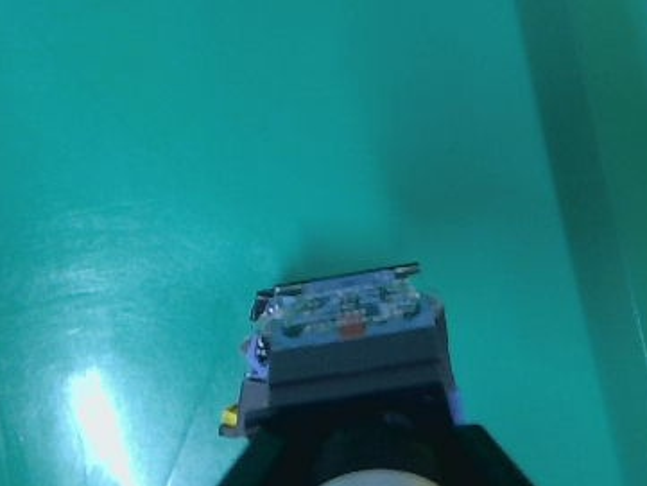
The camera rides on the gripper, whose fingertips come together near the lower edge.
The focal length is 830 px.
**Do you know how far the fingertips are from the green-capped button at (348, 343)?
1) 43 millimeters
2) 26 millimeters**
2

